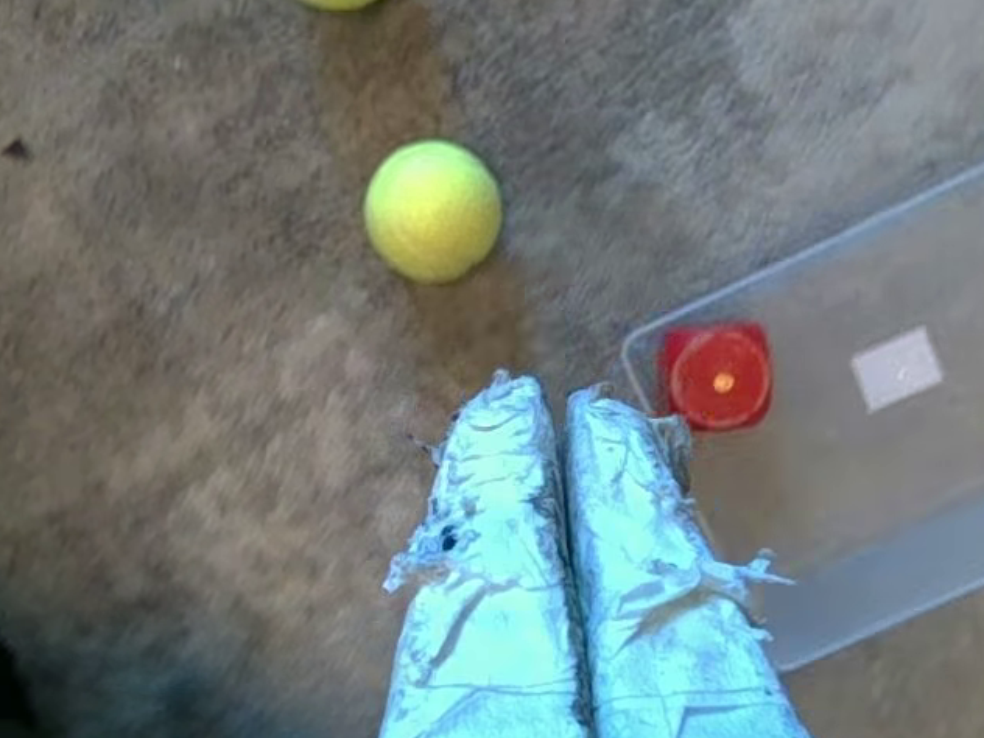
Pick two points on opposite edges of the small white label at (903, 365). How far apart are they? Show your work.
Actual size ~ 4.1 cm
Edge pixels: (860, 384), (935, 352)
Apparent size = sqrt((935 - 860)**2 + (384 - 352)**2) = 82 px
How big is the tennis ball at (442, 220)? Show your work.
Actual size ~ 6.4 cm
Edge pixels: (384, 162), (481, 259)
Apparent size = sqrt((481 - 384)**2 + (259 - 162)**2) = 137 px
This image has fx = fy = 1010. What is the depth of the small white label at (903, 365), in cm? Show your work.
Depth = focal length * actual size / apparent size = 1010 * 4.1 / 82 = 50.5 cm
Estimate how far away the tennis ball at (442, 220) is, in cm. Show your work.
Depth = focal length * actual size / apparent size = 1010 * 6.4 / 137 = 47.2 cm
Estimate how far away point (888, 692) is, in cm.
55.9
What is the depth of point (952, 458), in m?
0.530
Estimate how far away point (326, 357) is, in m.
0.539
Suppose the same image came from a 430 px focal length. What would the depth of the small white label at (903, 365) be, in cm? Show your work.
Depth = focal length * actual size / apparent size = 430 * 4.1 / 82 = 21.5 cm
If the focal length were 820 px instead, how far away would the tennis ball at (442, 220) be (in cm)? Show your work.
Depth = focal length * actual size / apparent size = 820 * 6.4 / 137 = 38.3 cm
